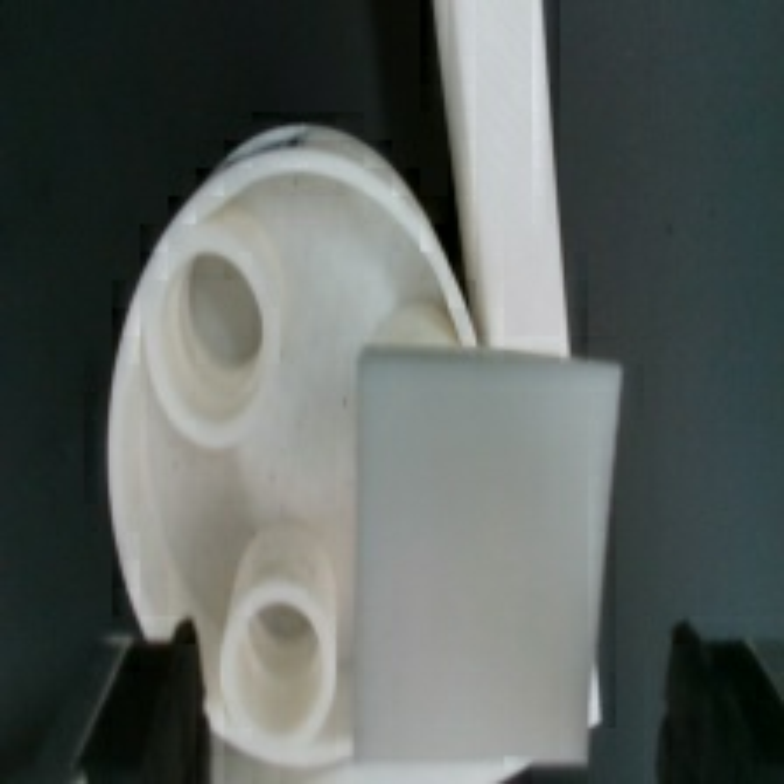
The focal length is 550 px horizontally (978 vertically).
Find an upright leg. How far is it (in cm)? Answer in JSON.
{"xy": [491, 526], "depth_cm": 7.6}
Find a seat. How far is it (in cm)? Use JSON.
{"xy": [229, 386], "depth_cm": 15.0}
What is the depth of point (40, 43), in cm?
14.6
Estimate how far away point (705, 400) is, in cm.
18.9
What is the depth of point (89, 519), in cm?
17.5
